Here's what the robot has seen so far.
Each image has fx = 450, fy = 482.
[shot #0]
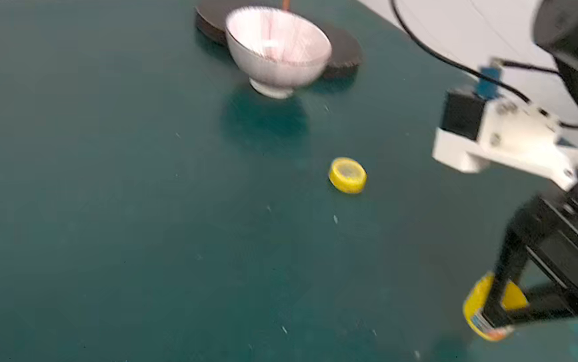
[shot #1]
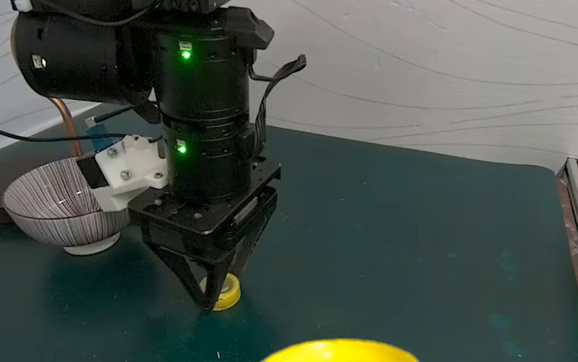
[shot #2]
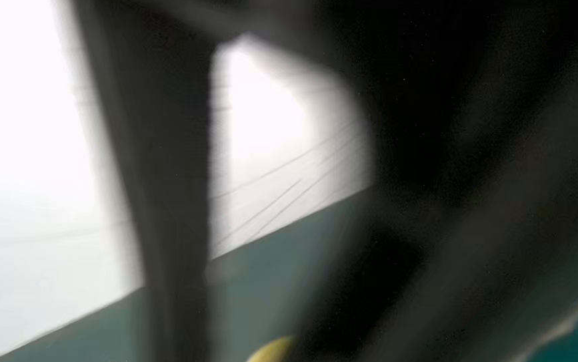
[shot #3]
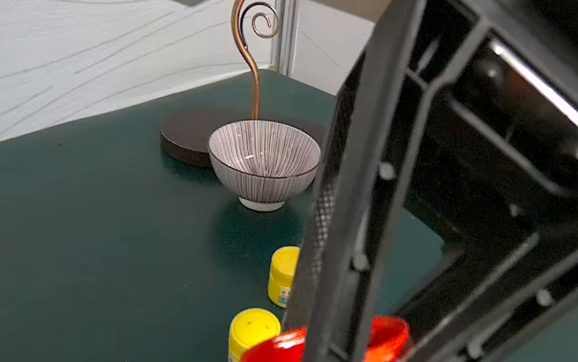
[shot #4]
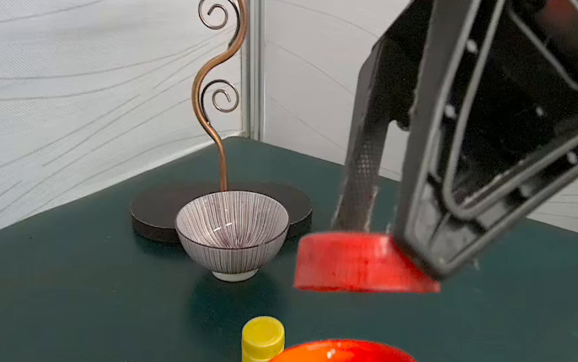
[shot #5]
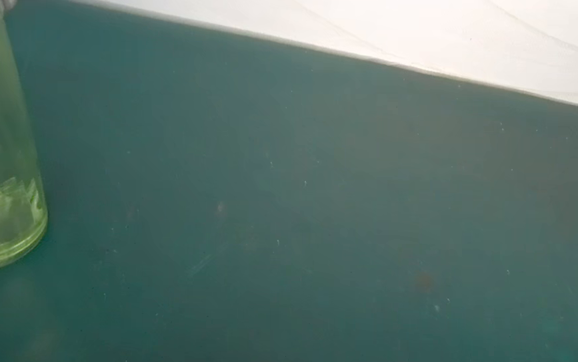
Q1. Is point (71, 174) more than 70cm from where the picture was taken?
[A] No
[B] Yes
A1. A

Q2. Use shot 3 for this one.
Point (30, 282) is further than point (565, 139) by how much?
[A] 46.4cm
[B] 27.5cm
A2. B

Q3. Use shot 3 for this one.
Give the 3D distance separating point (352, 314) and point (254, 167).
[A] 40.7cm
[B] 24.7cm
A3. A

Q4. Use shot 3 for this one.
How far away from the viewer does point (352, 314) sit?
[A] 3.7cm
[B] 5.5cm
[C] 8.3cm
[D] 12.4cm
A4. C

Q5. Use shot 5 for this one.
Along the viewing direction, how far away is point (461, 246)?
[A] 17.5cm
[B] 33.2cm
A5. B

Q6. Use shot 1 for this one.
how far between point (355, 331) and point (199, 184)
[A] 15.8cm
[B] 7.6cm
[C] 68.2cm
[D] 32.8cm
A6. A

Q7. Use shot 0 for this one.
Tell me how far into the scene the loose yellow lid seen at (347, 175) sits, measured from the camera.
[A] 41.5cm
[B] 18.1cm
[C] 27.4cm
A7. A

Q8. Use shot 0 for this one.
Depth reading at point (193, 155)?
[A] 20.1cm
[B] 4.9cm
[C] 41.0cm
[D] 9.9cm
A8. C

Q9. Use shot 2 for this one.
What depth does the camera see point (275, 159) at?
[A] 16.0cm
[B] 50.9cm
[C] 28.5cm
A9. B

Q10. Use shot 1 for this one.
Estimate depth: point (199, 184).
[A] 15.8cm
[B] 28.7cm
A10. B

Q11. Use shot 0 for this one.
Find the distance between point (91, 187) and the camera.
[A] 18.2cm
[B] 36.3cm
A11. B

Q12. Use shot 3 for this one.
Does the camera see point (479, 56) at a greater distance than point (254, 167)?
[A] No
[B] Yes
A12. A

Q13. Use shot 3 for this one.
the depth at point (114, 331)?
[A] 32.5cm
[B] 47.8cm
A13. A

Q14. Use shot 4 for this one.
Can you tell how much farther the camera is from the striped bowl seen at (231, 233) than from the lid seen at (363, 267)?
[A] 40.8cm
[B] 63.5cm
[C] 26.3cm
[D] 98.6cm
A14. A

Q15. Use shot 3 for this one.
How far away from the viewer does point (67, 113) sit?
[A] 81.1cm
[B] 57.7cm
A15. B

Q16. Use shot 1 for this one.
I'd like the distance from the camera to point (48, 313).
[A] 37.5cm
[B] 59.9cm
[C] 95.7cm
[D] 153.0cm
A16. A

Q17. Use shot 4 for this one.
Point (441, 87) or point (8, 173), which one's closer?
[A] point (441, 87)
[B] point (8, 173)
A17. A

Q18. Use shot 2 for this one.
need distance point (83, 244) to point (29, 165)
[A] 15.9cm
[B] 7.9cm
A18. B

